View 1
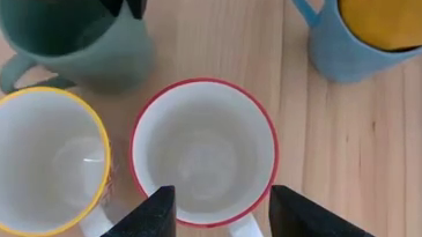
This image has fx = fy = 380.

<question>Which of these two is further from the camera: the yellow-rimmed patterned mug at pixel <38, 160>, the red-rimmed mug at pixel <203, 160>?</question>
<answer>The red-rimmed mug</answer>
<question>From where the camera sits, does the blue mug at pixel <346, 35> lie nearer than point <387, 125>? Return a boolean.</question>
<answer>True</answer>
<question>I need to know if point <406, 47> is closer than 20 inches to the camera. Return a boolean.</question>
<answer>True</answer>
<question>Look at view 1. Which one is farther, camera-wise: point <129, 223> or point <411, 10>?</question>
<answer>Point <411, 10></answer>
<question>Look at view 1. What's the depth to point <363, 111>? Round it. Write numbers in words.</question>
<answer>Fifteen inches</answer>
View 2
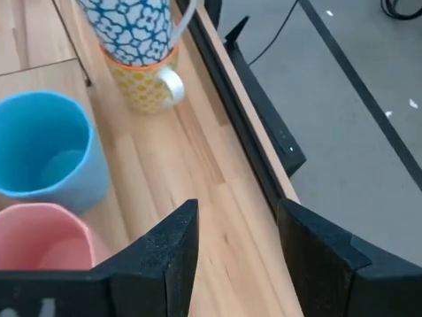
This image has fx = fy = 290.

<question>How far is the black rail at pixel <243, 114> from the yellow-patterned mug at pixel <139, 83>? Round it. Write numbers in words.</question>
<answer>Six inches</answer>
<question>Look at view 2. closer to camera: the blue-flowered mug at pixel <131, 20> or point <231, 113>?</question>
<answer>The blue-flowered mug at pixel <131, 20></answer>
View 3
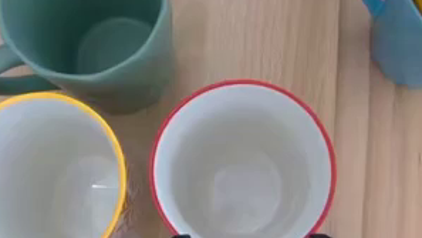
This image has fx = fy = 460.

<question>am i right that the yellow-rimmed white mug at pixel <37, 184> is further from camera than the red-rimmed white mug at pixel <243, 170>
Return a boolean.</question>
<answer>False</answer>
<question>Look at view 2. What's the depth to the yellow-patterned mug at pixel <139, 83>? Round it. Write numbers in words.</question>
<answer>Twelve inches</answer>
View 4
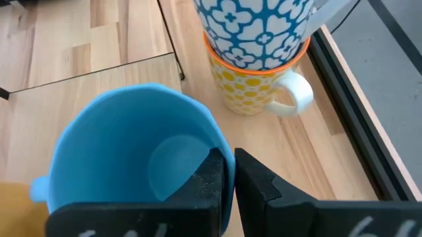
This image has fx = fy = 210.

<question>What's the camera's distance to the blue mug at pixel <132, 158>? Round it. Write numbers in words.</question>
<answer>Six inches</answer>
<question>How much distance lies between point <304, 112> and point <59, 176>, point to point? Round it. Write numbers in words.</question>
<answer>Ten inches</answer>
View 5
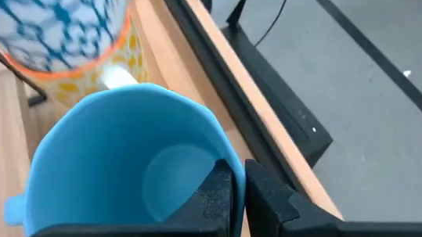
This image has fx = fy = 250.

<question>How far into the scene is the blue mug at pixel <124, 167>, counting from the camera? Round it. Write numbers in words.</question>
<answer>Six inches</answer>
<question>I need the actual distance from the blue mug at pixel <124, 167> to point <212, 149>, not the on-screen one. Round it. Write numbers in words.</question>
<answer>Two inches</answer>
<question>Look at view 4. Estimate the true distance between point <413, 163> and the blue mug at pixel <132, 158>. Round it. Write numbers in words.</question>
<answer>Fifty-three inches</answer>
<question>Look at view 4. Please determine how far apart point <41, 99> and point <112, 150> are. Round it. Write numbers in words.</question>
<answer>Six inches</answer>
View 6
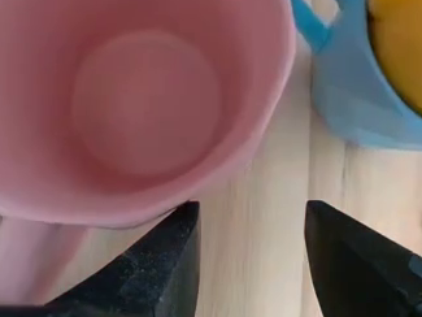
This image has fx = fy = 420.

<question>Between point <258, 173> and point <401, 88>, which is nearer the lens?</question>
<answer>Point <401, 88></answer>
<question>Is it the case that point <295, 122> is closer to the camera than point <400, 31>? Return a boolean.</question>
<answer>False</answer>
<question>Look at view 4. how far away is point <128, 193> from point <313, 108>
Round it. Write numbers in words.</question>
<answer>Nine inches</answer>
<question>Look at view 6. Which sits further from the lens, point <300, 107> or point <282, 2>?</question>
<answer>Point <300, 107></answer>
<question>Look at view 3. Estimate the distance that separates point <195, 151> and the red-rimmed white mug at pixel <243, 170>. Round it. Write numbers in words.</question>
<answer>Three inches</answer>
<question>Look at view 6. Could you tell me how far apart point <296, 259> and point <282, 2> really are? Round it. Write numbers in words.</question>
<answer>Six inches</answer>
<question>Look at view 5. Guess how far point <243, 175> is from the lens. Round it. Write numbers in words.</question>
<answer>Four inches</answer>
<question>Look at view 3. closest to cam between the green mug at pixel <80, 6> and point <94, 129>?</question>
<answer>Point <94, 129></answer>
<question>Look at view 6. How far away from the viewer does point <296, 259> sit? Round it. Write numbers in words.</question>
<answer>Nine inches</answer>
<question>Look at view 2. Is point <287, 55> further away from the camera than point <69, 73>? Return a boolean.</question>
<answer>True</answer>
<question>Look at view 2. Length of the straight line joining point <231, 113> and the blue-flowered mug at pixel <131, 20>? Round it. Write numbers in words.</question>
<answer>Seven inches</answer>
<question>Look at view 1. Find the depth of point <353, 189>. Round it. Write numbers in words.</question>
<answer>Fourteen inches</answer>
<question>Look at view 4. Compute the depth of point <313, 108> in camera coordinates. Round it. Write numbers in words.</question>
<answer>Ten inches</answer>
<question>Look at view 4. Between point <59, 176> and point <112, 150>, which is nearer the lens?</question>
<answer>Point <59, 176></answer>
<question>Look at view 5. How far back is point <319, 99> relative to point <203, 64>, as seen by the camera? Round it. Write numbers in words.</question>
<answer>Thirty-seven inches</answer>
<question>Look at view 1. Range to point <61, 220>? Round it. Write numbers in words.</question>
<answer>Nine inches</answer>
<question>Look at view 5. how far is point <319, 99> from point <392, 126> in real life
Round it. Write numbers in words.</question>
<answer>Thirteen inches</answer>
